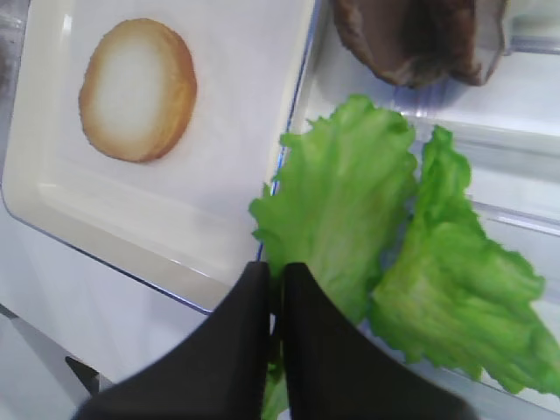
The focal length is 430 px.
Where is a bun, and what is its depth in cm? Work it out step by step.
Pixel: (138, 89)
Endpoints: (118, 158), (160, 23)
Span in pixels = √((160 - 118)² + (158 - 23)²) = 141 px
Physical span ≈ 9.0 cm
Depth = focal length × physical span / span in pixels = 430 × 9.0 / 141 = 27.4 cm
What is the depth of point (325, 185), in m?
0.143
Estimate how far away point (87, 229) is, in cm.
32.1
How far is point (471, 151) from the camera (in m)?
0.193
